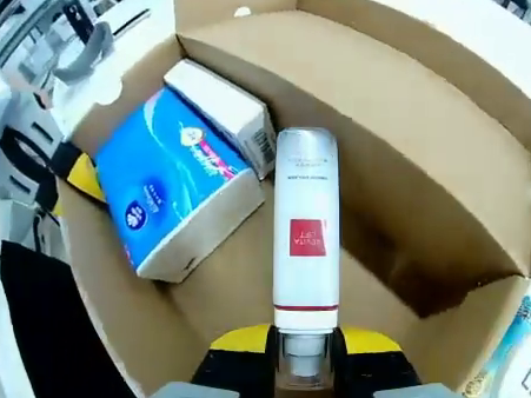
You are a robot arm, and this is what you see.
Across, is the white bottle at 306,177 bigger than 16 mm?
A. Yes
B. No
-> A.
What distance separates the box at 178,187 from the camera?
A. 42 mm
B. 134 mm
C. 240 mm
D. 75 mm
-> B.
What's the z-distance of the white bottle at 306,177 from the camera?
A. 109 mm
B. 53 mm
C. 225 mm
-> A.
